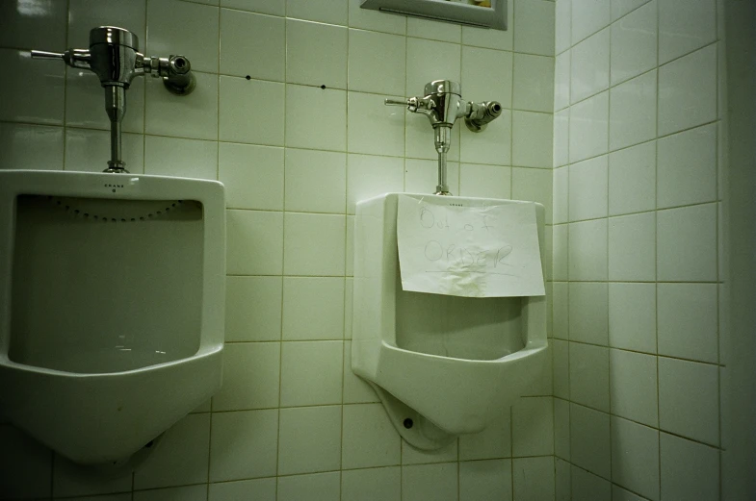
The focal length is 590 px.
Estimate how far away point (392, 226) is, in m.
1.055
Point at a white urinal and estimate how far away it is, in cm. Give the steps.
Location: (438, 338)
Opposite edges: (357, 205), (496, 416)
Span in pixels = √((496 − 357)² + (416 − 205)²) = 253 px
True span ≈ 46.7 cm
Distance = focal length × true span / span in pixels = 590 × 46.7 / 253 = 108.9 cm
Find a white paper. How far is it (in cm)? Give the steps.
Location: (468, 249)
Opposite edges: (397, 237), (539, 259)
Span in pixels = √((539 − 397)² + (259 − 237)²) = 144 px
True span ≈ 26.2 cm
Distance = focal length × true span / span in pixels = 590 × 26.2 / 144 = 107.3 cm
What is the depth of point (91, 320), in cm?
99.2
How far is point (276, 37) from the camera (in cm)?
117.0
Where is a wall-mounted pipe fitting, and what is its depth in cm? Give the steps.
Location: (121, 72)
Opposite edges: (31, 51), (187, 93)
Span in pixels = √((187 − 31)² + (93 − 51)²) = 162 px
True span ≈ 27.8 cm
Distance = focal length × true span / span in pixels = 590 × 27.8 / 162 = 101.2 cm
